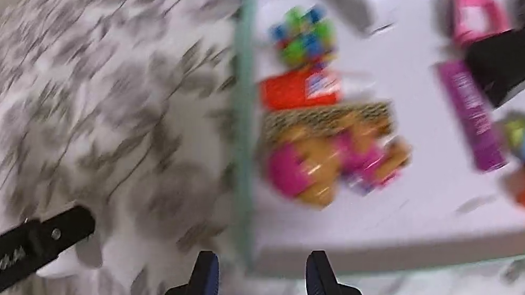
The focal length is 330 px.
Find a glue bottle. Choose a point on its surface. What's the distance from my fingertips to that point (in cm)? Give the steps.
Where the fingertips would meet: pixel (261, 266), depth ~ 12.9 cm
Glue bottle: pixel (317, 86), depth ~ 19.9 cm
Ahead = object depth - fingertip depth = 19.9 - 12.9 = 7.0 cm
Right of the fingertips ~ 3.6 cm
Down from the fingertips ~ -9.4 cm
Total distance = sqrt(ahead**2 + right**2 + down**2) = sqrt(7.0**2 + 3.6**2 + (-9.4)**2) = 12.3 cm
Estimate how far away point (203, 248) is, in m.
0.21
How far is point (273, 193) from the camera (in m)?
0.21
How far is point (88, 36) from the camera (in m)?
0.33
